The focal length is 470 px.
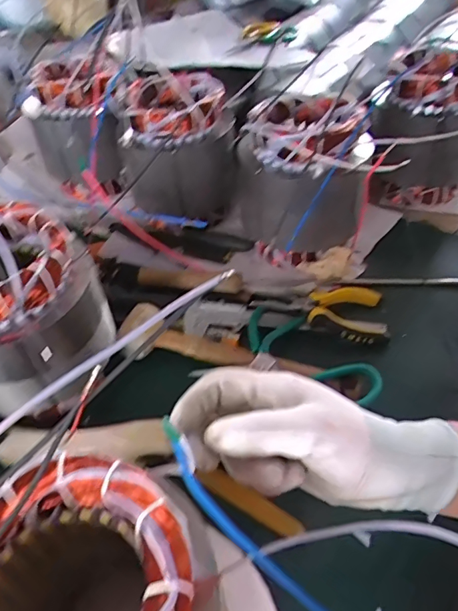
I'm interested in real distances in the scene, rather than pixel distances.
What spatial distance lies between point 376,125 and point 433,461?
2.065 feet

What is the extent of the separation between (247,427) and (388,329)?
314 millimetres

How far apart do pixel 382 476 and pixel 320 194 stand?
342 mm

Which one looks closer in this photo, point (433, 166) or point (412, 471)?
point (412, 471)

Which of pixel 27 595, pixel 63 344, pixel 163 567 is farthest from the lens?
pixel 63 344

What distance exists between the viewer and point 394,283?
57.2 cm

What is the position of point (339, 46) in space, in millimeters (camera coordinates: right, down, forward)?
(211, -494, 899)

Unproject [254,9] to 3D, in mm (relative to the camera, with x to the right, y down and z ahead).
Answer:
(61, -708, 1125)

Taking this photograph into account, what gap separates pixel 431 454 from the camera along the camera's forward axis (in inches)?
11.04

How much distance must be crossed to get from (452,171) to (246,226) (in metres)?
0.307

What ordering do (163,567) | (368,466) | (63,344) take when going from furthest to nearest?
1. (63,344)
2. (368,466)
3. (163,567)

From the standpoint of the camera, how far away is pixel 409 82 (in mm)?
586

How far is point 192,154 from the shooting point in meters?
0.618

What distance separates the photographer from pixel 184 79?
0.655m

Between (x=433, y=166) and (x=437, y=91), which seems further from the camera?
(x=433, y=166)

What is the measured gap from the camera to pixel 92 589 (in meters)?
0.353

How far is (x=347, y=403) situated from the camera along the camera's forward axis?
0.919 feet

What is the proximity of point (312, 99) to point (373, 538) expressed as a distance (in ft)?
1.604

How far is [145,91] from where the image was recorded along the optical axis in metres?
0.623

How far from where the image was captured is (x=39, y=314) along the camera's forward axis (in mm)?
411

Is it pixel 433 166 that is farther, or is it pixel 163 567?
pixel 433 166

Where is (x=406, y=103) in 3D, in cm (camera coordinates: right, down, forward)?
(23.8, -27.1, 63.1)

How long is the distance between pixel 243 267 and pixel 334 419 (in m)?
0.397
